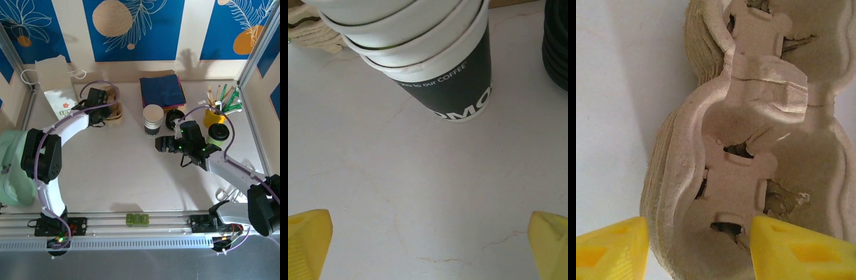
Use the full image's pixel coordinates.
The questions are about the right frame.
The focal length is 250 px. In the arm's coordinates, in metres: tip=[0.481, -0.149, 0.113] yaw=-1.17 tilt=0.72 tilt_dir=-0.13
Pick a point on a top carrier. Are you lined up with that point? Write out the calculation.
Top carrier: pixel (757, 143)
Going straight down, the gripper lands at: (687, 223)
Offset right in the picture ≈ 0.059 m
Offset up in the picture ≈ 0.039 m
Picture right, in the arm's axes = (cos(yaw), sin(yaw)) = (cos(-1.17), sin(-1.17)) = (0.390, -0.921)
Picture up, in the arm's axes = (-sin(yaw), cos(yaw)) = (0.921, 0.390)
Move = offset right * picture right + offset up * picture up = 0.059 * (0.390, -0.921) + 0.039 * (0.921, 0.390) = (0.059, -0.039) m
New position = tip + move = (0.481, -0.149) + (0.059, -0.039) = (0.540, -0.188) m
Distance to move = sqrt(0.059^2 + (-0.039)^2) = 0.071 m
Lined up (within 0.02 m)? 0.071 >= 0.02, so no
